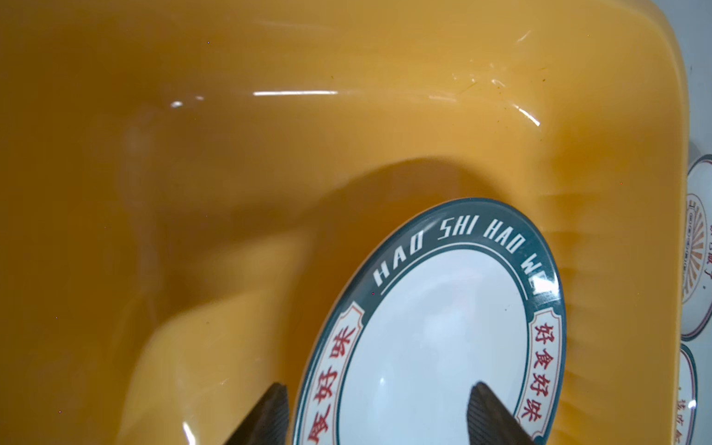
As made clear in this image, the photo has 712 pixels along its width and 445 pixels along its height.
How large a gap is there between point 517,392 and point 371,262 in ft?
0.46

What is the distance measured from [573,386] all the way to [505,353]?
0.196 ft

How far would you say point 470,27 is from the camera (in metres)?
0.13

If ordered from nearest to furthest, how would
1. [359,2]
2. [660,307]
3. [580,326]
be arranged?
[359,2]
[660,307]
[580,326]

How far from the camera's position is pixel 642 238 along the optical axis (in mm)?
157

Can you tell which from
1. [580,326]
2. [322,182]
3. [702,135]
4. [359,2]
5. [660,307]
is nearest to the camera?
[359,2]

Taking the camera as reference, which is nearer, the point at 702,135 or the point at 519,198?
the point at 519,198

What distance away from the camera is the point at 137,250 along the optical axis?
10.9 cm

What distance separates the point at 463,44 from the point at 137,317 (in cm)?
16.2

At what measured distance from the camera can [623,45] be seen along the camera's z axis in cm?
13.5

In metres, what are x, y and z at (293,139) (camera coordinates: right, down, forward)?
(-0.024, -0.031, 0.125)

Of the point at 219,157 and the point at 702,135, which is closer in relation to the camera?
the point at 219,157

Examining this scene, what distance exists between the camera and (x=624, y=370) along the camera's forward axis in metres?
0.17

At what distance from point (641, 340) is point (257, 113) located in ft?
0.73

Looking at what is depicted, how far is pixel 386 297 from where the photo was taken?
13.6cm

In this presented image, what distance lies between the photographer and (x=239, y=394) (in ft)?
0.42

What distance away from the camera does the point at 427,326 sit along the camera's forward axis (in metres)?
0.15

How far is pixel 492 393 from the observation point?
85mm

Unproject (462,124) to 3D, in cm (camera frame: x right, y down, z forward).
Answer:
(5.5, -4.8, 15.7)

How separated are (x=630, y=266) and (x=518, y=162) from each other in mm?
81

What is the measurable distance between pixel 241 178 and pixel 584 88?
0.18 meters

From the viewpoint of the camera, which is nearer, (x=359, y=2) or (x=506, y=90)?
(x=359, y=2)

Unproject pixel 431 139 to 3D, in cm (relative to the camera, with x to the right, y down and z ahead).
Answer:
(3.8, -3.8, 15.1)
